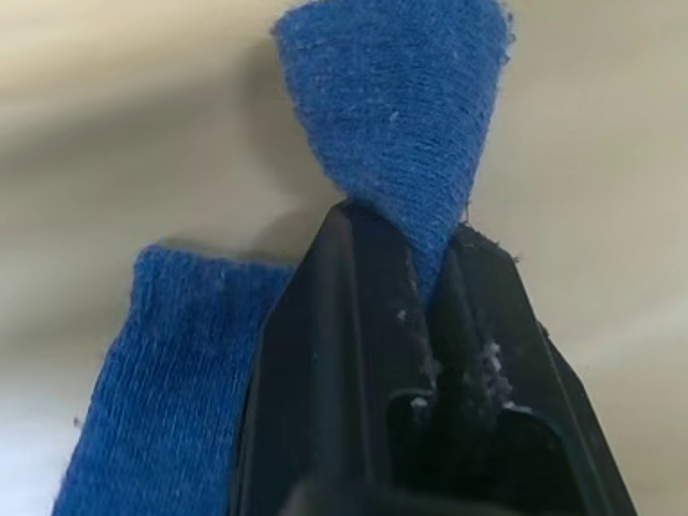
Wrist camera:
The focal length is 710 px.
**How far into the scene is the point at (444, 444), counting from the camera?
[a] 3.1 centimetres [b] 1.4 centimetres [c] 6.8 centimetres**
c

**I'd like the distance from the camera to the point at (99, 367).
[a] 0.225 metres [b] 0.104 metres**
b

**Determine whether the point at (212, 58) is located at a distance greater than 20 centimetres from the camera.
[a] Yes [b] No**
b

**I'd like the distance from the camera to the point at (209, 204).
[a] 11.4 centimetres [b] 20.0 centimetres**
a

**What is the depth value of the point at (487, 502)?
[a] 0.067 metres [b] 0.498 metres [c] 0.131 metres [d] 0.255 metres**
a

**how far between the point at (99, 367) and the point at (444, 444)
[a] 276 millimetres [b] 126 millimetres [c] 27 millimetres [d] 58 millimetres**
d

